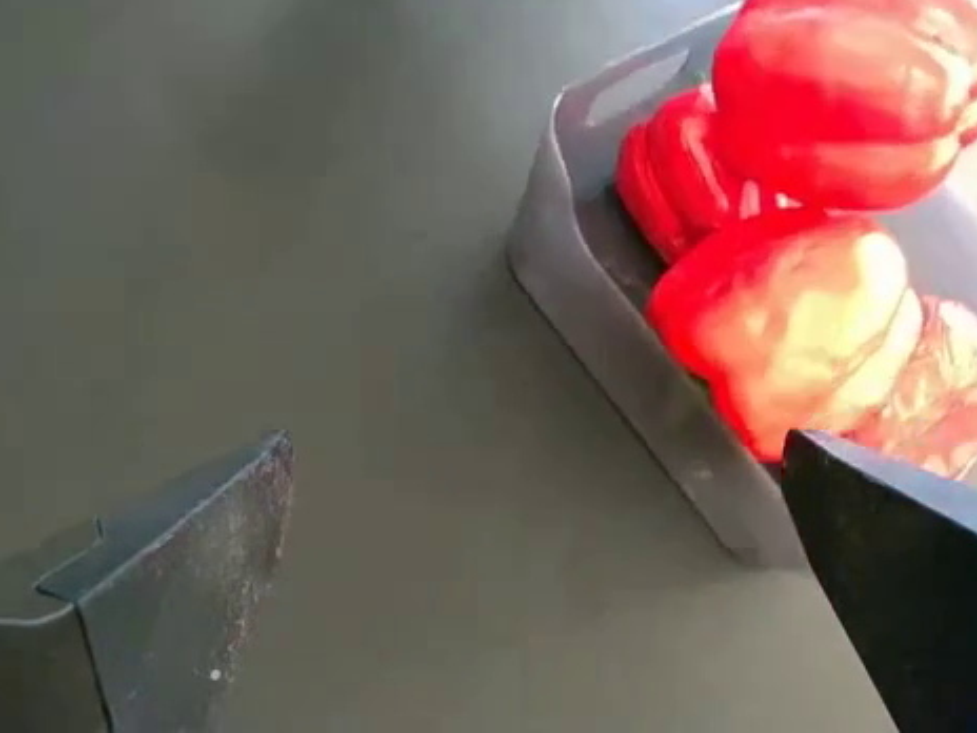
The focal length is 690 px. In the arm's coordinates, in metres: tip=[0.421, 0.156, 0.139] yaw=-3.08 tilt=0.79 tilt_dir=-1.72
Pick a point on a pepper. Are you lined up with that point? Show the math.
Pepper: at (858, 55)
Where the gripper would land, going straight down: (440, 566)
Error right in the picture: about 0.099 m
Error up in the picture: about 0.132 m
Picture right, in the arm's axes = (cos(yaw), sin(yaw)) = (cos(-3.08), sin(-3.08)) = (-0.998, -0.062)
Picture up, in the arm's axes = (-sin(yaw), cos(yaw)) = (0.062, -0.998)
Move = error right * picture right + error up * picture up = 0.099 * (-0.998, -0.062) + 0.132 * (0.062, -0.998) = (-0.091, -0.138) m
New position = tip + move = (0.421, 0.156) + (-0.091, -0.138) = (0.330, 0.018) m
Distance to move = sqrt((-0.091)^2 + (-0.138)^2) = 0.165 m
Lined up (within 0.02 m)? 0.165 >= 0.02, so no
